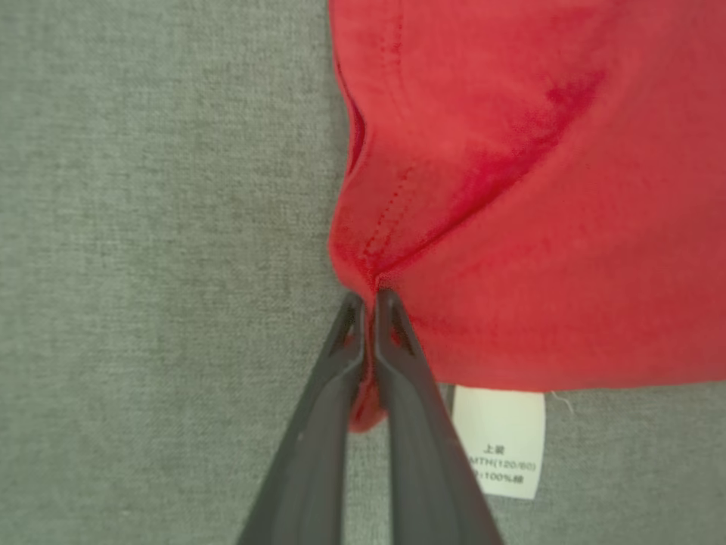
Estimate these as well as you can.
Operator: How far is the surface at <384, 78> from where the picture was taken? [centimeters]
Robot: 9.1 centimeters
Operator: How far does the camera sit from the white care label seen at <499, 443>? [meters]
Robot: 0.105 meters
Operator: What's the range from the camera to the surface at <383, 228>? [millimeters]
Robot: 94 millimeters
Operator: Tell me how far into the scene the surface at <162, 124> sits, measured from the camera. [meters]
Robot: 0.087 meters
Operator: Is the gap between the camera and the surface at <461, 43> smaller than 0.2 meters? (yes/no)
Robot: Yes
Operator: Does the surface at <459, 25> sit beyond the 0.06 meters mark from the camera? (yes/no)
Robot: Yes
